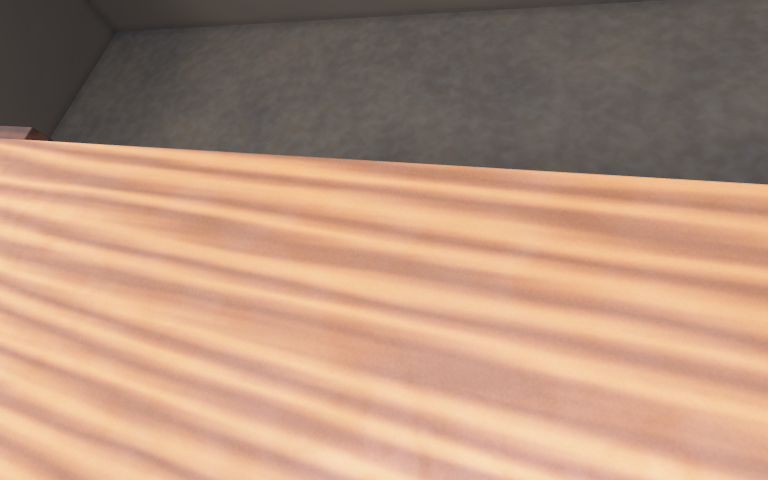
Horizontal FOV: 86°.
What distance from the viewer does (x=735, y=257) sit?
233 millimetres

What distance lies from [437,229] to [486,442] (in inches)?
5.26

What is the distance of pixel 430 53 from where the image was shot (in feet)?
4.696

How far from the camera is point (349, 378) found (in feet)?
0.852

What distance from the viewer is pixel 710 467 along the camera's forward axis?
0.653 feet

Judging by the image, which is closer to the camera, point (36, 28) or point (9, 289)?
point (9, 289)

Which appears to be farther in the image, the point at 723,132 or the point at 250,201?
the point at 723,132

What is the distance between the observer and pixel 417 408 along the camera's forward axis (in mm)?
243

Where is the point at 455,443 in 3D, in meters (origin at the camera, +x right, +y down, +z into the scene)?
(0.040, 0.113, 0.230)

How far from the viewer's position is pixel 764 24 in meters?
1.158

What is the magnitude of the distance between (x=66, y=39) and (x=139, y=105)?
0.486 meters

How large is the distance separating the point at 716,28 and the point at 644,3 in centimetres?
21.7

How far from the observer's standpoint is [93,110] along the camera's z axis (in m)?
1.791

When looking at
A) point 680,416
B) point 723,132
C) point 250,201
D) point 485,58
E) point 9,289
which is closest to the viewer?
point 680,416

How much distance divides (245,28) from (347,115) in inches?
29.46

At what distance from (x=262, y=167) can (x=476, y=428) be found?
0.256m

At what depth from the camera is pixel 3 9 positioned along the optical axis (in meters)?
1.583

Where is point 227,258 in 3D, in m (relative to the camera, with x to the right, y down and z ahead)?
(-0.121, 0.014, 0.321)

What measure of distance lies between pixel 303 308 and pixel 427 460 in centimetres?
12.3

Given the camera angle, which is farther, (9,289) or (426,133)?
(426,133)

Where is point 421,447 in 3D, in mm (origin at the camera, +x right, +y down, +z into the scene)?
(21, 117, 234)

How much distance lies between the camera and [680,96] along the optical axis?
1.133 m

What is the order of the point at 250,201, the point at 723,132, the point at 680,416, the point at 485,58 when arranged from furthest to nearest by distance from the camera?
the point at 485,58 > the point at 723,132 > the point at 250,201 > the point at 680,416
